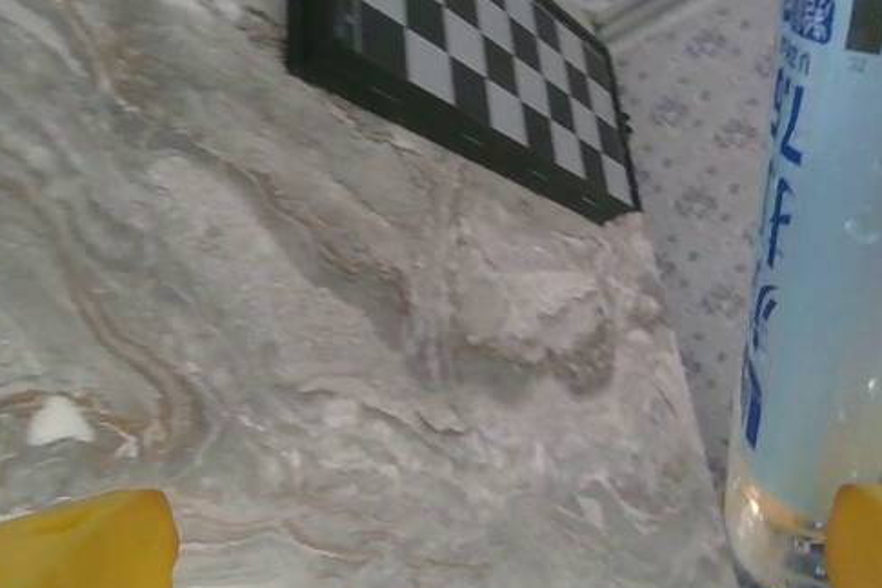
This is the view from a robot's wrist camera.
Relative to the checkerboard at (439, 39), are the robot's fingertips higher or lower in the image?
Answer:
lower
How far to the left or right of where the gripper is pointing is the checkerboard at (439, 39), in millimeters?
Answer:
left by 38 millimeters
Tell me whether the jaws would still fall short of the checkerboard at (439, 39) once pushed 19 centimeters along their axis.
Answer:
yes
